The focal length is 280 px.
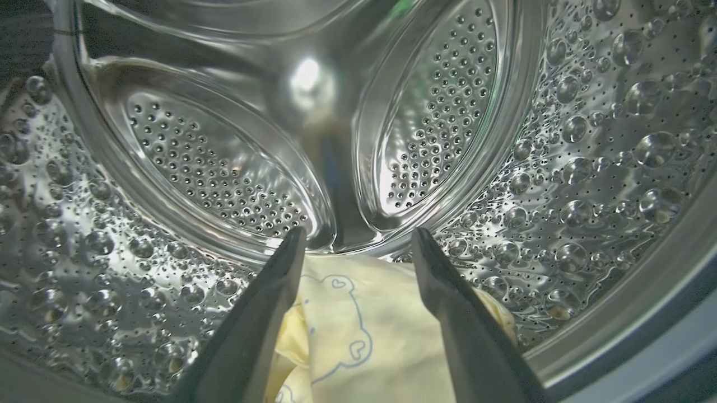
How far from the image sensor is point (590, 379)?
129 mm
